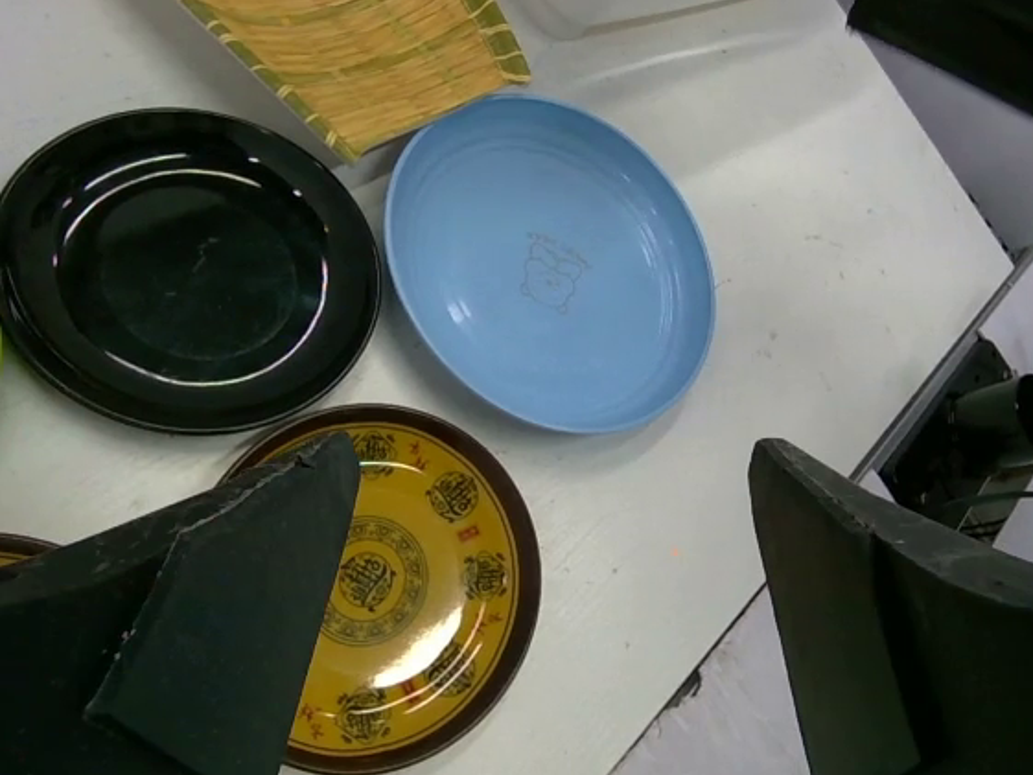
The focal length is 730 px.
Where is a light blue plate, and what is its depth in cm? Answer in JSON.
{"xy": [549, 267], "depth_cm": 41.4}
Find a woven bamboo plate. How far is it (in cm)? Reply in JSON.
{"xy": [371, 23], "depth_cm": 38.4}
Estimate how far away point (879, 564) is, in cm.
8.6
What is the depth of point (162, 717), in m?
0.083
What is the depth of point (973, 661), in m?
0.065
